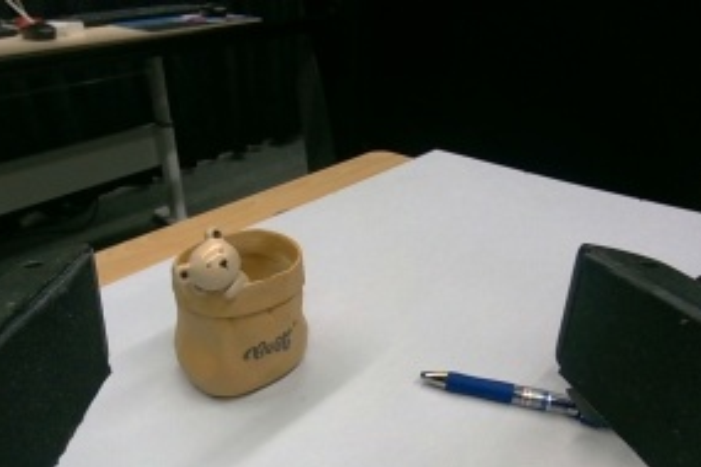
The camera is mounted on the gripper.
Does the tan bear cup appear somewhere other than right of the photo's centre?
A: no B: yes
B
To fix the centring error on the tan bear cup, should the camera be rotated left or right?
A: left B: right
A
